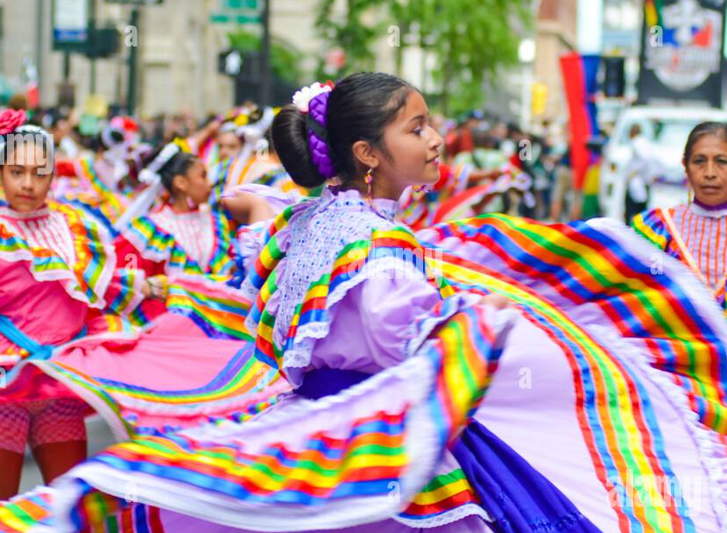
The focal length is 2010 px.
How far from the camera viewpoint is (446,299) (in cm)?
465

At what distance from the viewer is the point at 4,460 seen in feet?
24.1

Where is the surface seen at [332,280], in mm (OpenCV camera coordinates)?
(-73, 32, 4740)

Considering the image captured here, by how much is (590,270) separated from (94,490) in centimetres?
201

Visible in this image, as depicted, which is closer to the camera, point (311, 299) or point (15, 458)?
point (311, 299)

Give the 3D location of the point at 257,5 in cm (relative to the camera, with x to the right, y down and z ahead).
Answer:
(-146, -362, 2806)

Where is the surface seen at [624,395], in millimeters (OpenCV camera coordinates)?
(712, 352, 5464)

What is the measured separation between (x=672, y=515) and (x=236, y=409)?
5.66 feet

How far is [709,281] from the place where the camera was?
7738mm

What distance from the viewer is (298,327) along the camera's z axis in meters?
4.81

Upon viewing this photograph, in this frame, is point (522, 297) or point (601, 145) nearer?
point (522, 297)

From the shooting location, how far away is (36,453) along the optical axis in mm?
7531

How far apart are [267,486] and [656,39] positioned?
3042cm

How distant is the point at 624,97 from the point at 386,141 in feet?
102

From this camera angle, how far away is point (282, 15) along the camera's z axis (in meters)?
66.9

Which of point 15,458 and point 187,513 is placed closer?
point 187,513

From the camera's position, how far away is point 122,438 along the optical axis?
762cm

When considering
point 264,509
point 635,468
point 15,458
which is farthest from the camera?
point 15,458

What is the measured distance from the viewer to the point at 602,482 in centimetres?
504

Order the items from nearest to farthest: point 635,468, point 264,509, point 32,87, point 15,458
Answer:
point 264,509
point 635,468
point 15,458
point 32,87

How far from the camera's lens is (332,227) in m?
4.84

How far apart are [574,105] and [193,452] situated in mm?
25277

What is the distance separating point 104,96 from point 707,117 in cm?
1889
